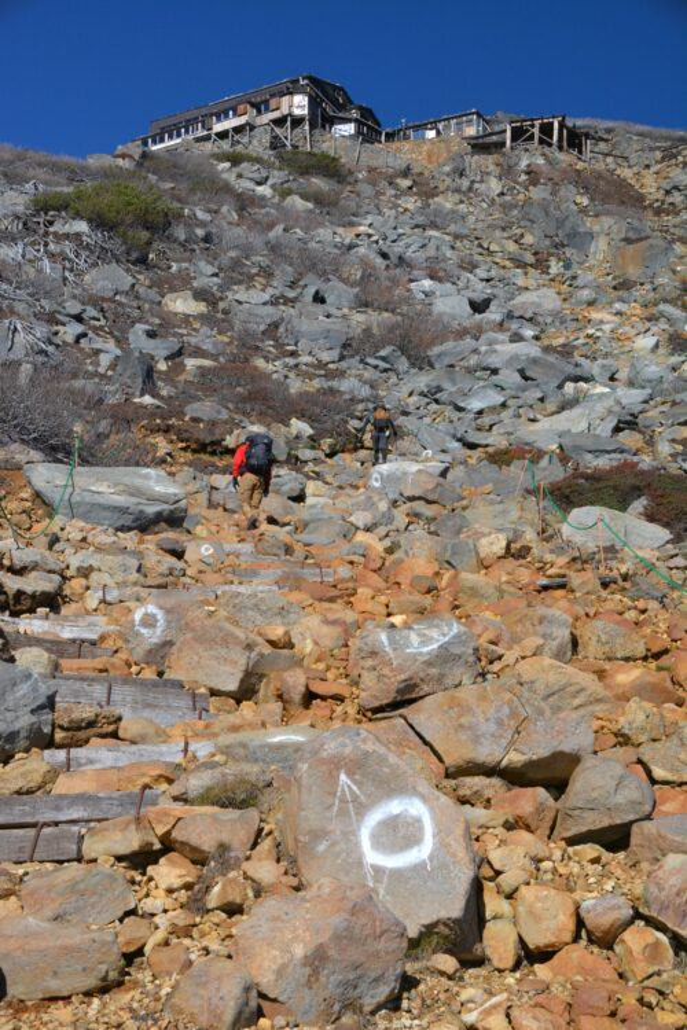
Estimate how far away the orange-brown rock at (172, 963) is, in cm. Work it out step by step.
Edge pixels: (147, 959), (192, 959)
True size ≈ 15.5 cm
Apparent size = 192 − 147 = 45 px
Focal length ≈ 910 px
Depth = focal length × true size / apparent size = 910 × 15.5 / 45 = 313.4 cm
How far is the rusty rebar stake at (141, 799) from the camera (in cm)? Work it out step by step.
Edge pixels: (146, 783), (135, 816)
True size ≈ 15.8 cm
Apparent size = √((146 − 135)² + (816 − 783)²) = 35 px
Depth = focal length × true size / apparent size = 910 × 15.8 / 35 = 410.8 cm
